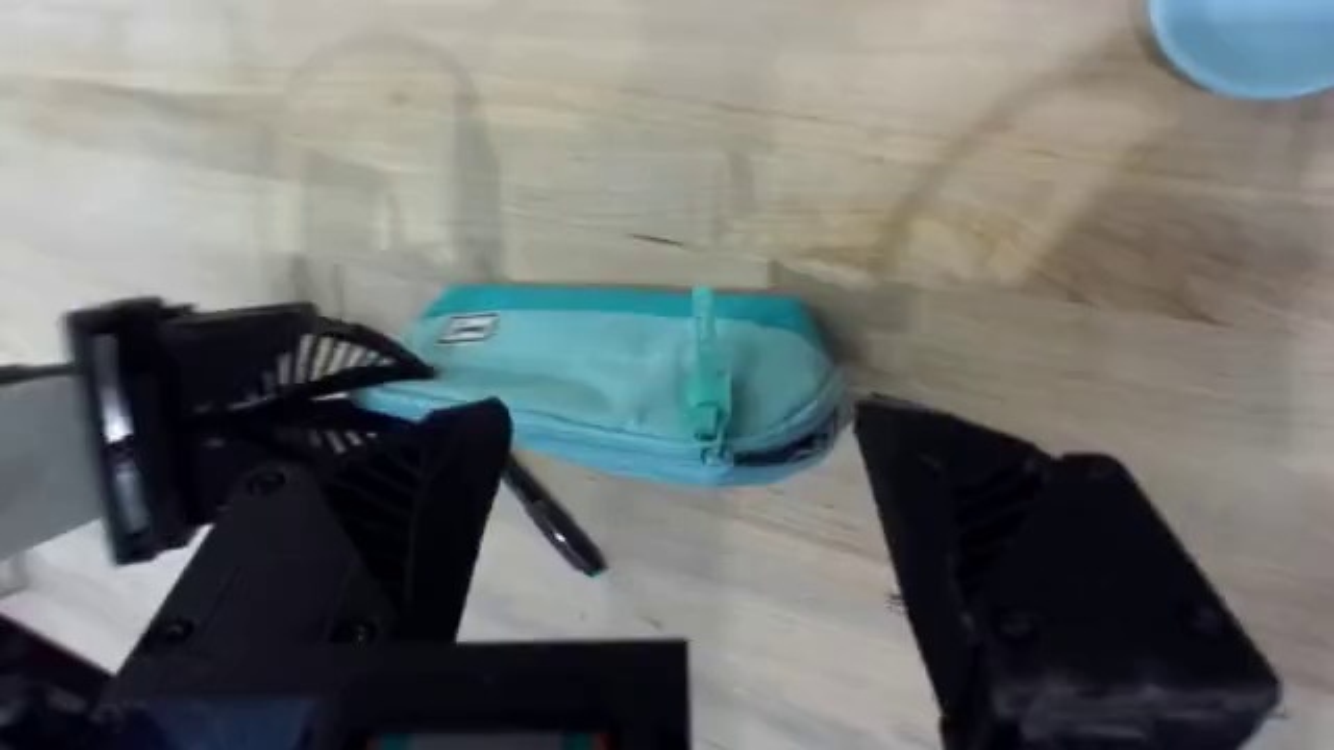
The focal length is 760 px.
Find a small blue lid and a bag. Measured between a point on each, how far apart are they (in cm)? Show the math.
Small blue lid: at (1247, 44), depth ≈ 25.9 cm
Bag: at (670, 386), depth ≈ 30.5 cm
Difference in the image plane ≈ 22.9 cm
Depth difference = 30.5 - 25.9 = 4.6 cm
Distance = sqrt(difference in the image plane^2 + depth difference^2) = sqrt(22.9^2 + 4.6^2) = 23.4 cm
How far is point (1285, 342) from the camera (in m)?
0.280
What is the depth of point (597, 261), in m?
0.392
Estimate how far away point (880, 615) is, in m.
0.368
